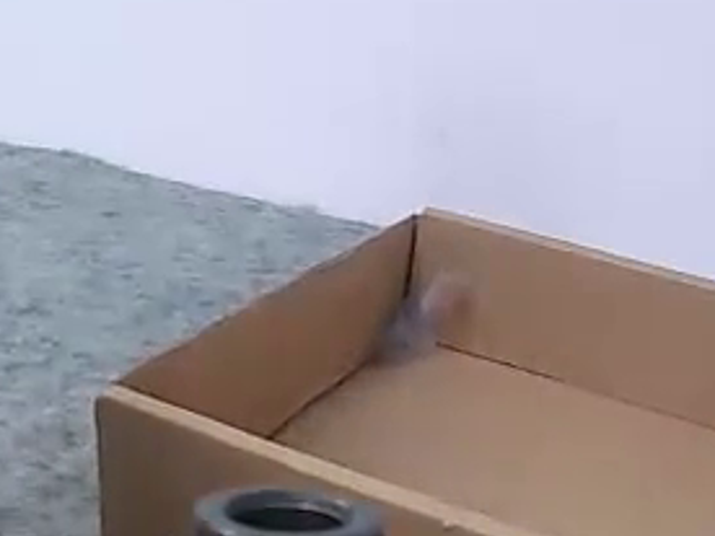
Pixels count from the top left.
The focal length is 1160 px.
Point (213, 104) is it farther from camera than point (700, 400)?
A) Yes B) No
A
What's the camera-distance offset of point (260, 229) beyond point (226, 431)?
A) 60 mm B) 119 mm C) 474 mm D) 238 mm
D
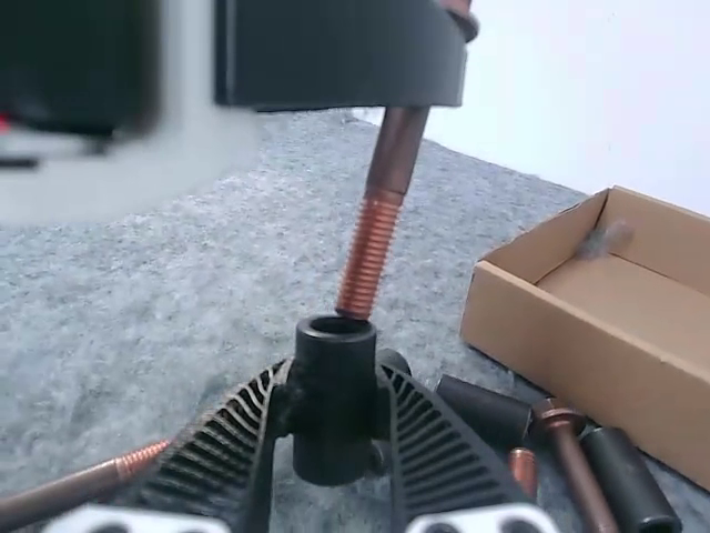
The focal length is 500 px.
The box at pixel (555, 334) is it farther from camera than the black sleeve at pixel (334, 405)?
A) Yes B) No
A
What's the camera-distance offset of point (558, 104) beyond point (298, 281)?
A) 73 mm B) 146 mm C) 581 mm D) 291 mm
B
